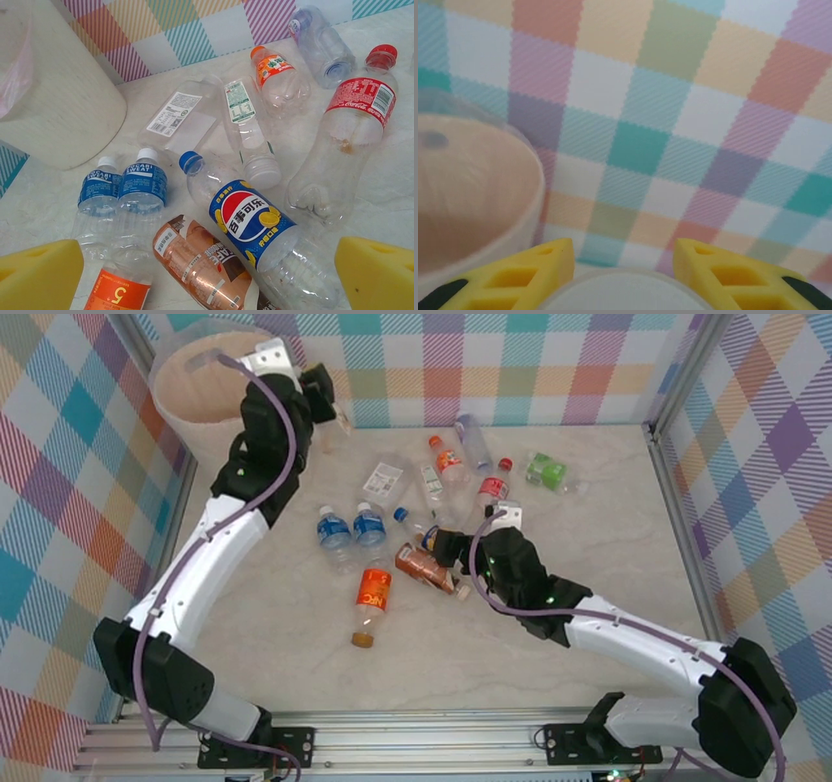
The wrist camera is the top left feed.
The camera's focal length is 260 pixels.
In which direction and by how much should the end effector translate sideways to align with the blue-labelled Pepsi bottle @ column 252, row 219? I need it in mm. I'd say 42 millimetres to the right.
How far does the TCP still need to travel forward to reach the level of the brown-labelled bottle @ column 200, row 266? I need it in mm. Looks like 96 millimetres.
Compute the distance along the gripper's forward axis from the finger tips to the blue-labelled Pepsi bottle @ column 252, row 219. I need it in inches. 4.6 inches ahead.
